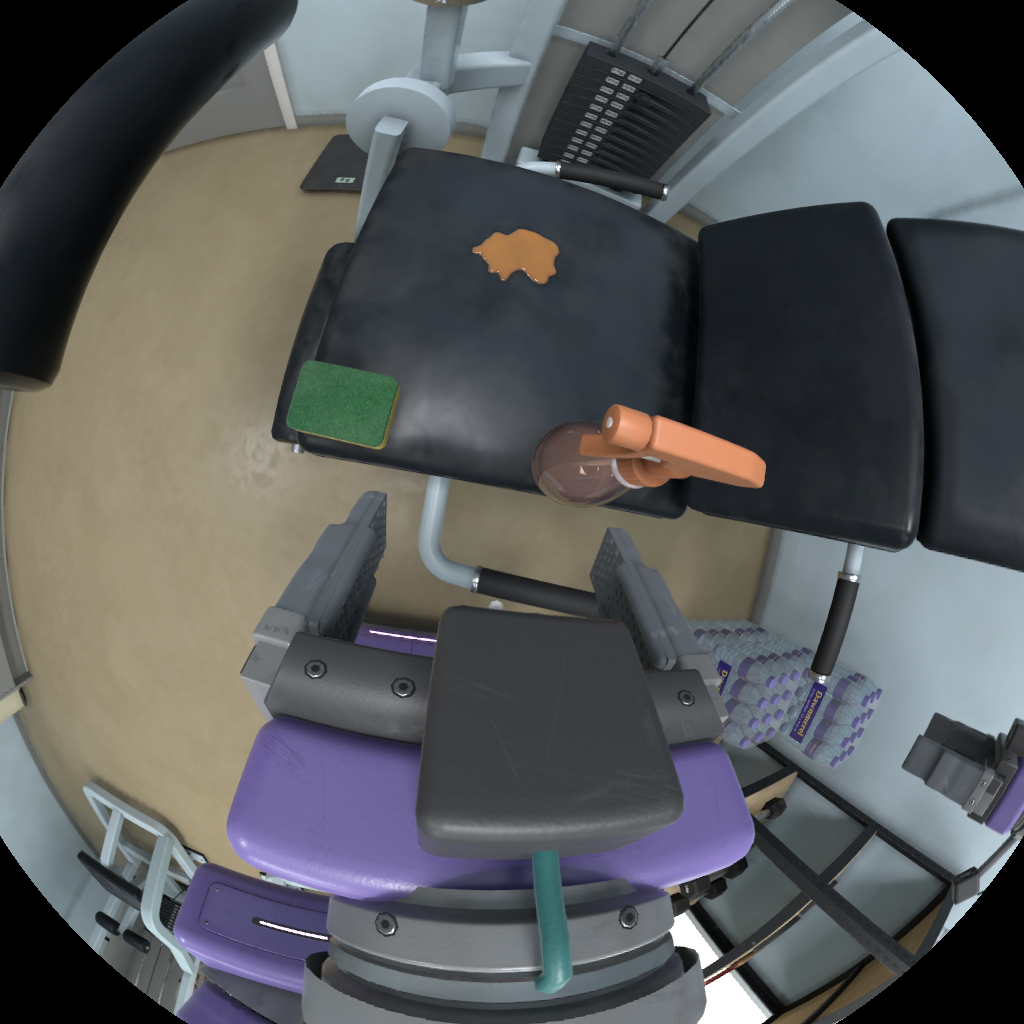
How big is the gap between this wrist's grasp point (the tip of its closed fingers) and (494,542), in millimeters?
784

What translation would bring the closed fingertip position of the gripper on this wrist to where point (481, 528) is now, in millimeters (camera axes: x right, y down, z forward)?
(-70, 31, 769)

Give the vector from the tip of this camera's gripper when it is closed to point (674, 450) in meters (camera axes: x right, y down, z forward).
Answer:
(0.078, -0.038, -0.011)

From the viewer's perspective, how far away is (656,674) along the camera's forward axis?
0.074 m

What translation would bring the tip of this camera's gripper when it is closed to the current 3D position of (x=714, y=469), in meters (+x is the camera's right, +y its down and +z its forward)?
(0.104, -0.031, -0.003)

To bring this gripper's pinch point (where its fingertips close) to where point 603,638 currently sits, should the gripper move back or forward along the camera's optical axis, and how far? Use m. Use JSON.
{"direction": "back", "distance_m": 0.104}

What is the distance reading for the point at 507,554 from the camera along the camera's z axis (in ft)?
3.112

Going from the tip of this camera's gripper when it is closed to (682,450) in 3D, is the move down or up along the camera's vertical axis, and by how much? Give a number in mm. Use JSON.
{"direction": "up", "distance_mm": 38}

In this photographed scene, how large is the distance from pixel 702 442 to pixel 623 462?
0.251 feet

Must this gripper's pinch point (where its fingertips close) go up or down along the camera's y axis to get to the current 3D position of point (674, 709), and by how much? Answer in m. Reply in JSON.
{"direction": "down", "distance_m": 0.032}

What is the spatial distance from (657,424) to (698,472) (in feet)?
0.167

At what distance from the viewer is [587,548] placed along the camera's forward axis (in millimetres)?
998

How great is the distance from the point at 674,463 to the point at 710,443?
2.2 cm

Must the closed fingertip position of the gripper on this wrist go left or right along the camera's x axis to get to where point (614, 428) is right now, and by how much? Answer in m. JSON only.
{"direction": "right", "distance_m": 0.050}

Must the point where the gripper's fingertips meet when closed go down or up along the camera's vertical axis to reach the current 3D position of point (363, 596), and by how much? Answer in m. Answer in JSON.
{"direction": "down", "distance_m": 0.019}

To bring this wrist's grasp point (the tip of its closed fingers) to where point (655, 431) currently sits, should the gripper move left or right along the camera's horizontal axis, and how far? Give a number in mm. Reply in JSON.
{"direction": "right", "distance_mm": 68}

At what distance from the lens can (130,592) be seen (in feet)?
2.256

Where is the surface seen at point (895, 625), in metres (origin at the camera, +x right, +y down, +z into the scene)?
(1.114, 0.330, 0.599)

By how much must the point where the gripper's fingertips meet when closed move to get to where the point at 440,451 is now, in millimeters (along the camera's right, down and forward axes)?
(-61, -69, 184)

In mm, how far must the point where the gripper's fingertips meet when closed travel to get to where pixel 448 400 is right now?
222
